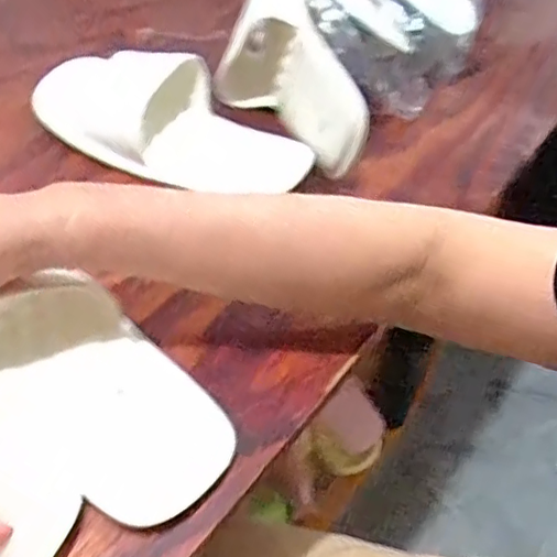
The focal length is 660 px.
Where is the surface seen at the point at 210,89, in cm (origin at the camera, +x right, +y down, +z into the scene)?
(-5.3, -14.9, 52.5)

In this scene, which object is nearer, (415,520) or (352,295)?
(352,295)

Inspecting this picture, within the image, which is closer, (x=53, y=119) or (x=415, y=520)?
(x=53, y=119)

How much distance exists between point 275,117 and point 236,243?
0.709ft

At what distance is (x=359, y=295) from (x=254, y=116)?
0.766 ft

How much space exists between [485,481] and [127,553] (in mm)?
876

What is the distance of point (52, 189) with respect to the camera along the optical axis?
0.34m

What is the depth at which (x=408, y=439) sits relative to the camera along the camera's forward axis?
3.502 ft

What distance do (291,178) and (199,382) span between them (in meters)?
0.19

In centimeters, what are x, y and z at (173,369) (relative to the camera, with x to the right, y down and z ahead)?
(-6.0, 5.2, 38.2)

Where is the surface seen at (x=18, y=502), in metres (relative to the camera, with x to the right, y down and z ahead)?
(-0.122, 0.105, 0.317)

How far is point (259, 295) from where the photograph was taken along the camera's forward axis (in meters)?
0.37

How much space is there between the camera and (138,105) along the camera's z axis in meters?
0.50

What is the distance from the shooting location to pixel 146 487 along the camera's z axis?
33.4cm

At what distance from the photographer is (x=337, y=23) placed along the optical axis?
49.1 centimetres

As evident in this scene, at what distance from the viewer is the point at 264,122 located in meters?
0.53

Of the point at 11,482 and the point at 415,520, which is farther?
the point at 415,520

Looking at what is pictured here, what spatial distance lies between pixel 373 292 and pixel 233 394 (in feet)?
0.32

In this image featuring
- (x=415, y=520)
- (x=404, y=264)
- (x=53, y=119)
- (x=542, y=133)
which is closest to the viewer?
(x=404, y=264)

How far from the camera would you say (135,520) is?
0.32m

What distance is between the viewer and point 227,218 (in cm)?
34.0

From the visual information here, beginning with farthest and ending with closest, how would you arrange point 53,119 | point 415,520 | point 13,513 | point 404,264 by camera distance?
point 415,520, point 53,119, point 404,264, point 13,513

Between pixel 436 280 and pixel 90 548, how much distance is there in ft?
0.71
